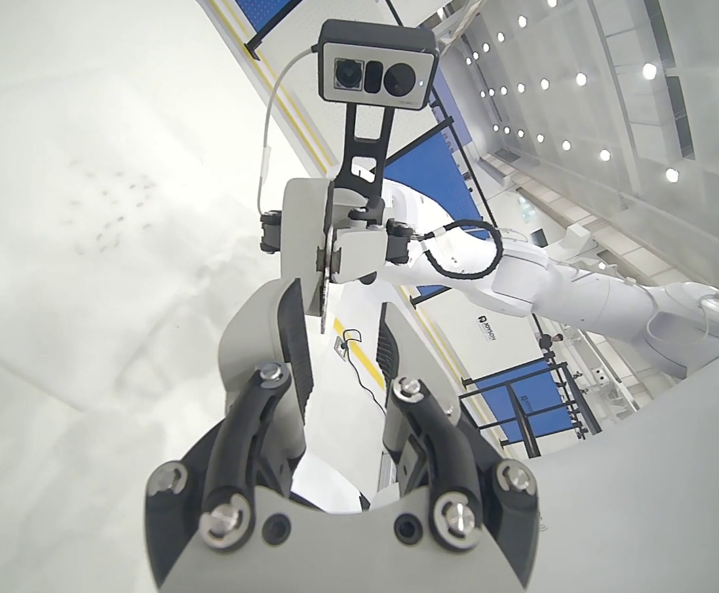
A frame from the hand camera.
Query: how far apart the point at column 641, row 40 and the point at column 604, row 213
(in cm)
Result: 241.1 cm
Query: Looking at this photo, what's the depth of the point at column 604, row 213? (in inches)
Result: 200.1 in
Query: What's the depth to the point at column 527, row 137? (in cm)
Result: 606.3 cm
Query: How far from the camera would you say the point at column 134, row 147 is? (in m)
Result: 0.303 m
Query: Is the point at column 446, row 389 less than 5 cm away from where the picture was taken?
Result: no
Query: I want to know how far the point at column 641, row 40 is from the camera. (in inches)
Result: 136.0 in
